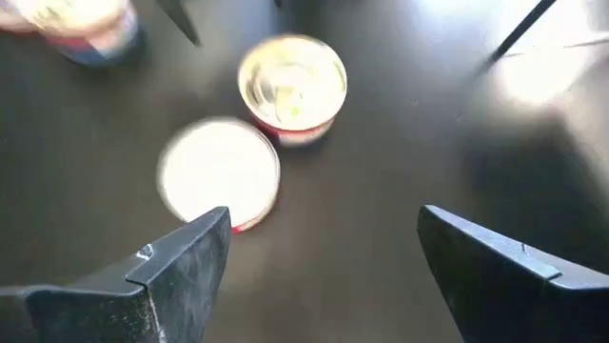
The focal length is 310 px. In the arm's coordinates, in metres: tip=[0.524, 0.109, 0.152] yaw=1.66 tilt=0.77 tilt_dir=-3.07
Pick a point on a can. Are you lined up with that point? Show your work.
Can: pixel (292, 74)
Spot straight below the gripper: (314, 270)
Offset right in the picture ≈ -0.019 m
Offset up in the picture ≈ 0.153 m
Picture right, in the arm's axes = (cos(yaw), sin(yaw)) = (cos(1.66), sin(1.66)) = (-0.089, 0.996)
Picture up, in the arm's axes = (-sin(yaw), cos(yaw)) = (-0.996, -0.089)
Move = offset right × picture right + offset up × picture up = -0.019 × (-0.089, 0.996) + 0.153 × (-0.996, -0.089) = (-0.151, -0.033) m
New position = tip + move = (0.524, 0.109) + (-0.151, -0.033) = (0.373, 0.076) m
Length of the move = √((-0.151)² + (-0.033)²) = 0.155 m
Lined up (within 0.02 m)? 0.155 ≥ 0.02, so no
